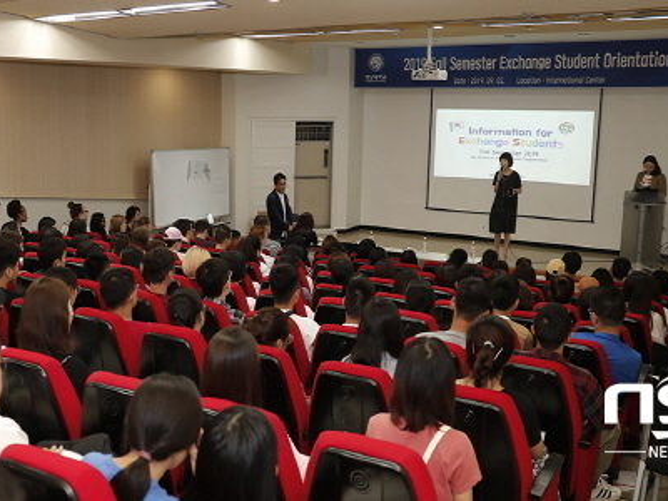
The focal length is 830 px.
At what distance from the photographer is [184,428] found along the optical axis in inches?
79.2

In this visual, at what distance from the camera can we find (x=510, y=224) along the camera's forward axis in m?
11.8

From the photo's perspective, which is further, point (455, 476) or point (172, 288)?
point (172, 288)

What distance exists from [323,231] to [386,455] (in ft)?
40.3

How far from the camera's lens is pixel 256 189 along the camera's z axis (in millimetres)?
13778

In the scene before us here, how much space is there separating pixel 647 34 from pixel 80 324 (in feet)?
33.1

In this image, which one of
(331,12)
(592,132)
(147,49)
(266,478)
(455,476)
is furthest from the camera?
(592,132)

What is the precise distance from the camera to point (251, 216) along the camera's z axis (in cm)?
1383

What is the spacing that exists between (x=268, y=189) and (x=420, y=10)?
239 inches

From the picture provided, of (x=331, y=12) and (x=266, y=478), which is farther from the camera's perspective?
(x=331, y=12)

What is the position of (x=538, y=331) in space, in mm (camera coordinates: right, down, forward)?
(944, 375, 3945)

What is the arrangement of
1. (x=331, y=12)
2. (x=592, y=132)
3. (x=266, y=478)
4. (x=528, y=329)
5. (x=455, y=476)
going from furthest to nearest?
(x=592, y=132) > (x=331, y=12) > (x=528, y=329) > (x=455, y=476) > (x=266, y=478)

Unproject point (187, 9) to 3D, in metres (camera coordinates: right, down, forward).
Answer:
(-1.41, -2.33, 7.95)

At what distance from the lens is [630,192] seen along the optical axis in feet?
37.6

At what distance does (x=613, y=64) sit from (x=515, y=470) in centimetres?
1044

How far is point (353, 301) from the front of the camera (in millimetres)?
4407

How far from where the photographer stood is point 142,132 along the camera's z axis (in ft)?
41.4

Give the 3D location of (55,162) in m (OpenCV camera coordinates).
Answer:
(-4.05, -1.28, 11.89)

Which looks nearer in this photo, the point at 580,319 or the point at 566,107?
the point at 580,319

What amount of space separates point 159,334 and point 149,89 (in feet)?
31.9

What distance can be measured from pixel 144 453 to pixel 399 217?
13.0 meters

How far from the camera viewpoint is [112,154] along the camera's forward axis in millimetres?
12367

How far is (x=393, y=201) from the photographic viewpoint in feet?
48.5
